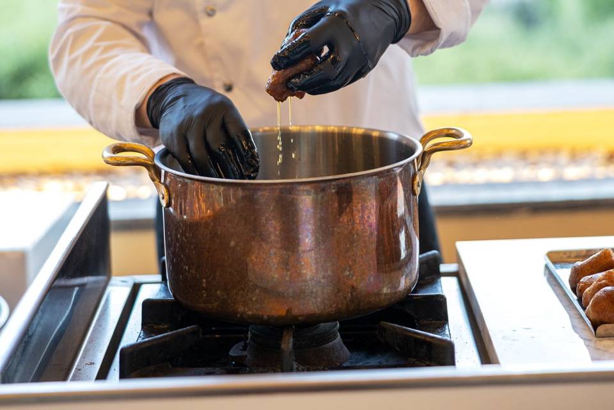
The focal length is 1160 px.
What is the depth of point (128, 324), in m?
1.286
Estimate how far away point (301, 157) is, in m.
1.378
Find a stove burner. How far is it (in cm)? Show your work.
Pixel: (291, 344)
Endpoints: (119, 352), (447, 328)
Span in the image = sqrt((447 - 119)^2 + (352 - 328)^2) = 329 px
True span: about 33.9 cm
Depth = focal length * true span / span in the image = 1160 * 33.9 / 329 = 119.5 cm
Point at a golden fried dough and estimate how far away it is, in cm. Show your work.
Pixel: (288, 73)
Endpoints: (275, 100), (306, 30)
Span in the image = sqrt((306 - 275)^2 + (100 - 30)^2) = 77 px
True span: about 8.3 cm
Depth = focal length * true span / span in the image = 1160 * 8.3 / 77 = 125.0 cm
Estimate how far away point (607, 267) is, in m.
1.239
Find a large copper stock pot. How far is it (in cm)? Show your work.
Pixel: (295, 223)
Endpoints: (167, 246), (469, 146)
Span in the image = sqrt((469 - 167)^2 + (246 - 146)^2) = 318 px
True span: about 31.1 cm
Depth = focal length * true span / span in the image = 1160 * 31.1 / 318 = 113.4 cm
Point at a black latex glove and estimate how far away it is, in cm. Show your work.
Pixel: (203, 130)
Endpoints: (156, 89), (256, 176)
Span in the image = sqrt((256 - 156)^2 + (176 - 89)^2) = 133 px
True span: about 15.0 cm
Depth = focal length * true span / span in the image = 1160 * 15.0 / 133 = 130.8 cm
